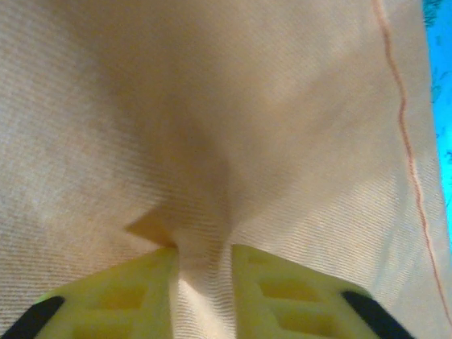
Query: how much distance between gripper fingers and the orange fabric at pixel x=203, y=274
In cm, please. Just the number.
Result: 0.9
